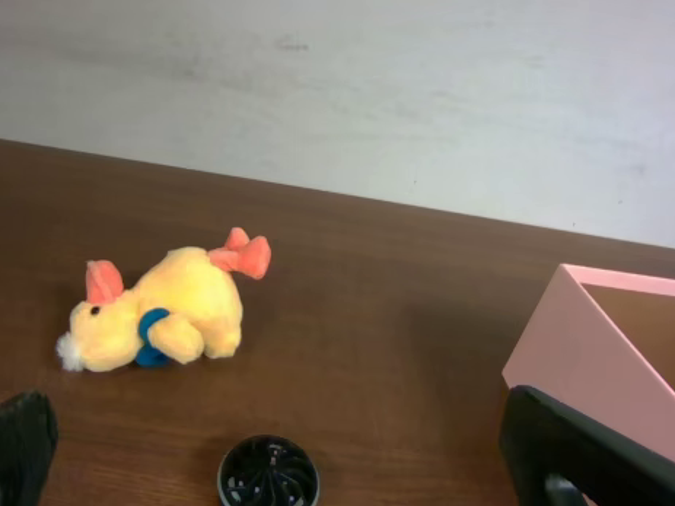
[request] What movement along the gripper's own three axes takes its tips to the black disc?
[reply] 0.6cm to the left, 13.6cm down, 9.1cm forward
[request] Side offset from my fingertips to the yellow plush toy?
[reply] 7.6cm to the left
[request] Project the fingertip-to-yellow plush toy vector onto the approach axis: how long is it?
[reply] approximately 17.6cm
